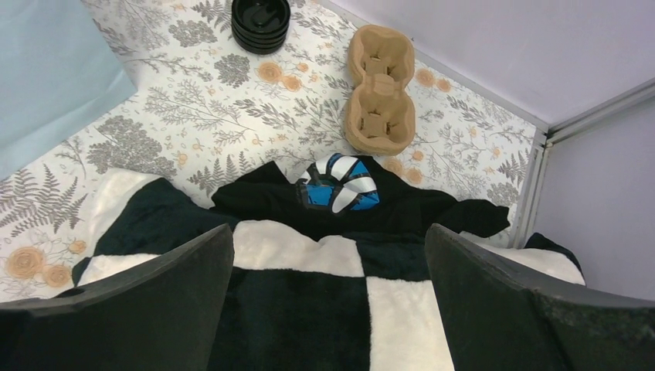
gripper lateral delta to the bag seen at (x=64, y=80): 30.6 centimeters to the left.
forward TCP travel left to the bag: 25.7 centimeters.
